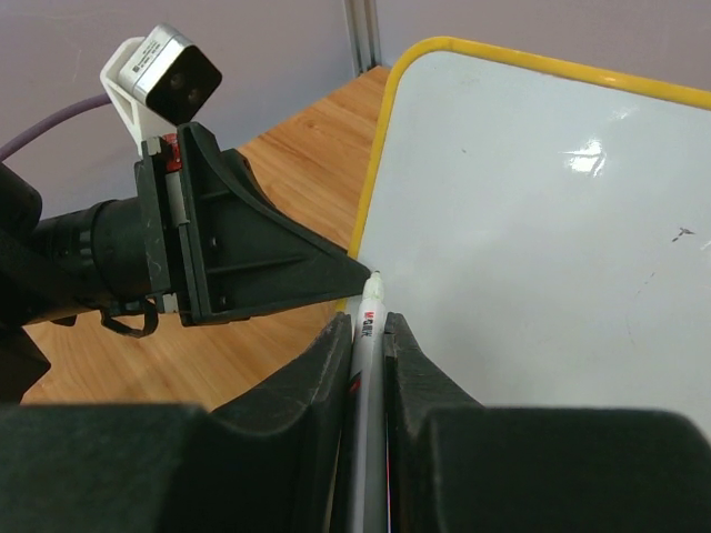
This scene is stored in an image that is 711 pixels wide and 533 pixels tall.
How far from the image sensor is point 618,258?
0.19m

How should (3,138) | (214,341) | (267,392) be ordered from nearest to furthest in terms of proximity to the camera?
(267,392) → (214,341) → (3,138)

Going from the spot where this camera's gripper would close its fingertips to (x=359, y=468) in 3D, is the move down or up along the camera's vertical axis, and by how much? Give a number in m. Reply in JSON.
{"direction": "down", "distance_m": 0.021}

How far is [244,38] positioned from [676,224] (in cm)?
54.0

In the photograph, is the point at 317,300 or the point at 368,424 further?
the point at 317,300

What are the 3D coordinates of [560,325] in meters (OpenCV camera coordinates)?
(0.093, 0.027, 0.209)

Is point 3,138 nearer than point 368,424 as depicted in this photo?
No

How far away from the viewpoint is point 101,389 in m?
0.41

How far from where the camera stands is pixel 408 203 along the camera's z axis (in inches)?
9.09

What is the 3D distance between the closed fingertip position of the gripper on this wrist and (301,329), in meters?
0.28

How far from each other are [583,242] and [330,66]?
57.1 cm

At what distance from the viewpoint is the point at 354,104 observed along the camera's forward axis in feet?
2.04

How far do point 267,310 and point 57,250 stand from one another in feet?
0.37

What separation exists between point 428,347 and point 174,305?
123mm

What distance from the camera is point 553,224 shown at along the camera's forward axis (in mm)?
201

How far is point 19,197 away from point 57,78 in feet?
1.04

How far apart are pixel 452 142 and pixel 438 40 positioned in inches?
1.77

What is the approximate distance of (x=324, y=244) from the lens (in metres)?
0.23

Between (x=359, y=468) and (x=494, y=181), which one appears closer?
(x=359, y=468)

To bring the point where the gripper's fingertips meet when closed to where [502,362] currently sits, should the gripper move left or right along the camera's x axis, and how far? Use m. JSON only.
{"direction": "right", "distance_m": 0.066}

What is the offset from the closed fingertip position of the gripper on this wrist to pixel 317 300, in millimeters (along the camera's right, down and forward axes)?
(-23, -2, 86)

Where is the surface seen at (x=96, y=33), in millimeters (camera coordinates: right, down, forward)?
(-252, -227, 478)

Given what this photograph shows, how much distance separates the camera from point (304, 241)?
23.4 cm

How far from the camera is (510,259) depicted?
214mm

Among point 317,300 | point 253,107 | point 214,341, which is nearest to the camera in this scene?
point 317,300

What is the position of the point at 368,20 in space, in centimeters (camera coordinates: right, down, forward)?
(1.9, -34.0, 65.5)

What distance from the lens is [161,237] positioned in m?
0.23
